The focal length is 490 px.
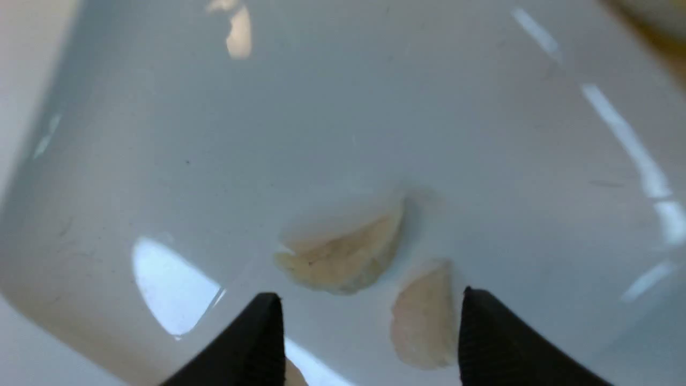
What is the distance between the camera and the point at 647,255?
18.6 cm

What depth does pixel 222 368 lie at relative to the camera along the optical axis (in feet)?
0.271

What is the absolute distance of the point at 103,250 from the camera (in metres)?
0.221

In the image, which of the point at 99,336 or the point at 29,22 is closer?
the point at 29,22

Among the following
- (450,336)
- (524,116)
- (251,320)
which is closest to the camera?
(251,320)

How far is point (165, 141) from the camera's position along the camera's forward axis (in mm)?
196

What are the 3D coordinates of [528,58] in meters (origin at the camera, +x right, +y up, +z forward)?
(0.059, 0.049, 0.166)

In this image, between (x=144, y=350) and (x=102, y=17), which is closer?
(x=102, y=17)

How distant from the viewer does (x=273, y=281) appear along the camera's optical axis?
0.712 ft

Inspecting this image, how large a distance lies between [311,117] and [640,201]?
127mm

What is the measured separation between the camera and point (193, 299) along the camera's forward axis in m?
0.224

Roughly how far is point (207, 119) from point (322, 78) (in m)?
0.049

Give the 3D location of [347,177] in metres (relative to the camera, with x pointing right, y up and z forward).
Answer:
(-0.002, 0.010, 0.193)

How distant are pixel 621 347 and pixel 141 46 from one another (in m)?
0.234

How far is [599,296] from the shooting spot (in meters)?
0.198

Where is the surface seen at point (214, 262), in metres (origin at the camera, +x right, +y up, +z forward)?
(-0.062, -0.027, 0.217)

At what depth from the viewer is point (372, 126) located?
0.183 m

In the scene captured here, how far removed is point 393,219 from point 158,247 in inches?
4.17

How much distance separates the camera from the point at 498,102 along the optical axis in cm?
17.4

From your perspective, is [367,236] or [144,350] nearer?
[367,236]

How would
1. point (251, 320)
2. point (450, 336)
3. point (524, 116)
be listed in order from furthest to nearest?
point (450, 336)
point (524, 116)
point (251, 320)

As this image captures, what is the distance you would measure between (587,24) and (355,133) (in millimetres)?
84

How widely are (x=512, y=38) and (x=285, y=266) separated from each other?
0.126 metres
